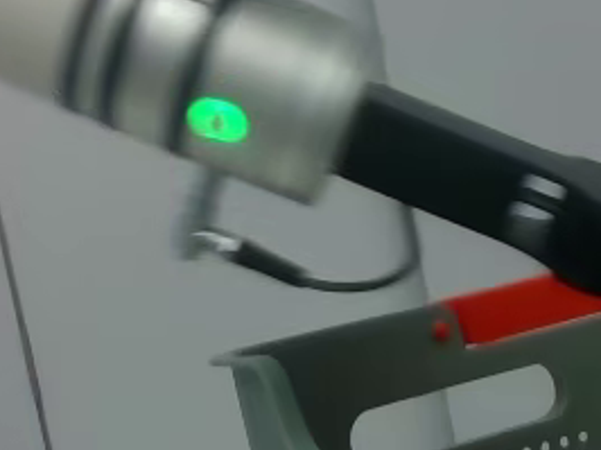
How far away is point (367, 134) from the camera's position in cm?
49.4

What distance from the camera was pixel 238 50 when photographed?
48.5 centimetres

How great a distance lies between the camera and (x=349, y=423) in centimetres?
55.7

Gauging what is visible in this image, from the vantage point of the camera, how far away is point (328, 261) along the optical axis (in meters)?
0.933

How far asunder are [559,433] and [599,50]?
0.220m

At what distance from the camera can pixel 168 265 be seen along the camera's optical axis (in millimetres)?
889

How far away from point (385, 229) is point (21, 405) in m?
0.276

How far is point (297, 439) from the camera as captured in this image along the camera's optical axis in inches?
17.90

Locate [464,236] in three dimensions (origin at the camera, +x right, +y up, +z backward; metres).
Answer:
(0.105, -0.007, -0.880)

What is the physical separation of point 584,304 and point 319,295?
13.03 inches

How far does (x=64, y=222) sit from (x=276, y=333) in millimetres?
160

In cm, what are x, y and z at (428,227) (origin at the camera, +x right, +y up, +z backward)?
(8.6, -0.1, -91.9)

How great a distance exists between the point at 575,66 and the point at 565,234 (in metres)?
0.274

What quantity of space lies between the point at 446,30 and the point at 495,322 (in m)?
0.296

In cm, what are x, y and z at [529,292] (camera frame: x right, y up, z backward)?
(10.3, -3.0, -61.1)

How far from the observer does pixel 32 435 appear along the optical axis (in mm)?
849

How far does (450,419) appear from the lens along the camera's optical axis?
0.960 meters

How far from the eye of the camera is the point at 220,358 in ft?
1.642
